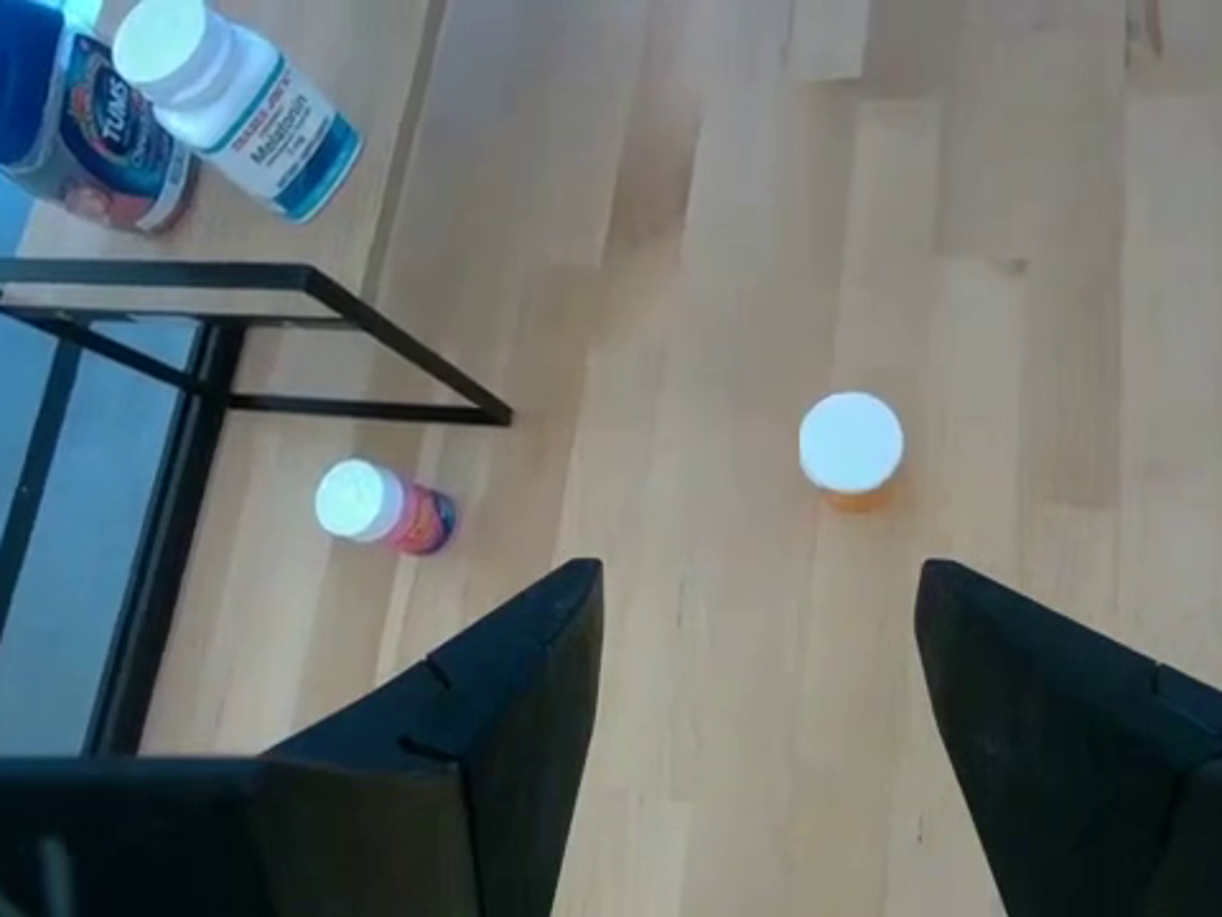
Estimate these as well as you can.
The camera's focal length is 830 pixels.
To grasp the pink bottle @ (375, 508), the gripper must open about 3.3 centimeters.
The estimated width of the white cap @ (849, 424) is 4.5 centimeters.
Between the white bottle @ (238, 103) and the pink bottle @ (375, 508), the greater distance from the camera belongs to the pink bottle.
